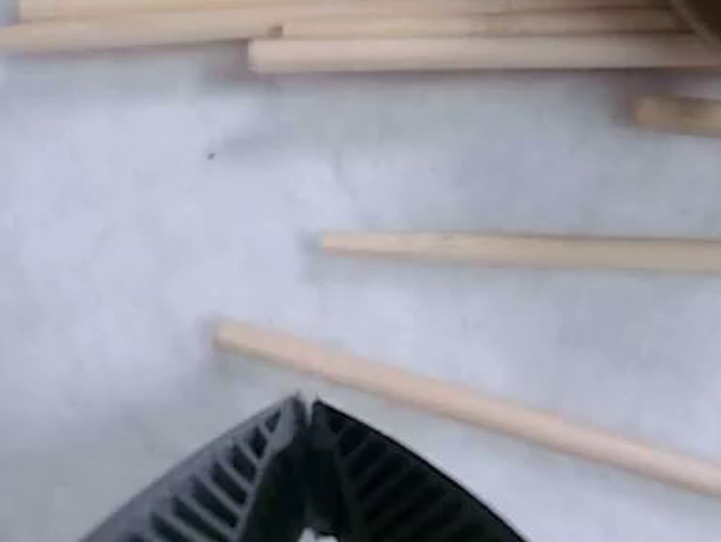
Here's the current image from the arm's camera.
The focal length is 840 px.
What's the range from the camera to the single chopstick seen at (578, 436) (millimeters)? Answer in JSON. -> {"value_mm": 135}
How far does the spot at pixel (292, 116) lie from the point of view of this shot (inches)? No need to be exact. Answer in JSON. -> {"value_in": 6}
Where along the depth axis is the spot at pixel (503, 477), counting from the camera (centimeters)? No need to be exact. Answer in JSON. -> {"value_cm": 14}
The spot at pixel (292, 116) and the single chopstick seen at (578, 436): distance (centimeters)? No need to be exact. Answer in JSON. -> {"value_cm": 7}
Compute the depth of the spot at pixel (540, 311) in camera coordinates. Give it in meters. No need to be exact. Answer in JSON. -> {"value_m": 0.14}
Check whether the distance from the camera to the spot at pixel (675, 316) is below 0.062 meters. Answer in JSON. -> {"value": false}
